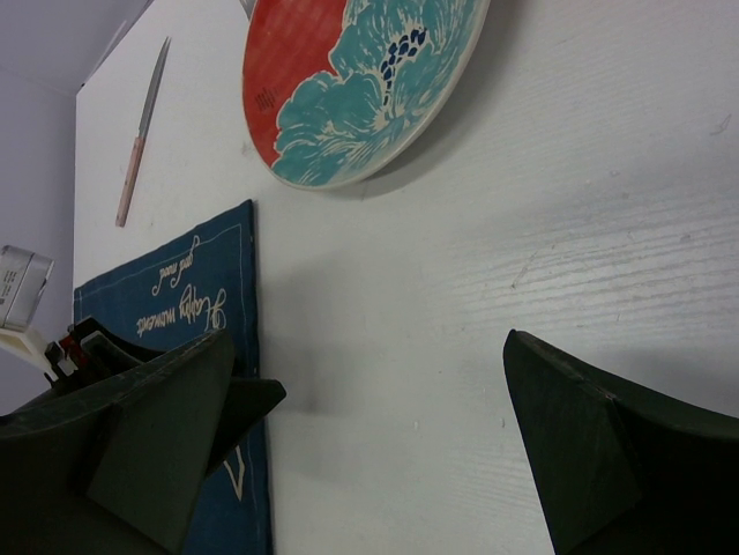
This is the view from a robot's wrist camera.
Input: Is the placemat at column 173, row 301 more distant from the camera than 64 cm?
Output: nope
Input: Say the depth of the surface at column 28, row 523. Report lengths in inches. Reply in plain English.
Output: Along the camera's viewing axis, the surface at column 28, row 523 is 2.5 in out.
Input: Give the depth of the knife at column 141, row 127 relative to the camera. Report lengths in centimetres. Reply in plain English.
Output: In this image, the depth of the knife at column 141, row 127 is roughly 54.5 cm.
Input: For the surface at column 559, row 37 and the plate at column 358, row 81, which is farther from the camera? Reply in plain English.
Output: Depth comparison of the surface at column 559, row 37 and the plate at column 358, row 81: the farther is the plate at column 358, row 81.
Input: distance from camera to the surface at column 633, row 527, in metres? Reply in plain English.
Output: From the lens, the surface at column 633, row 527 is about 0.076 m away.
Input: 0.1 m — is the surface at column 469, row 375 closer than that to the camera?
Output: nope
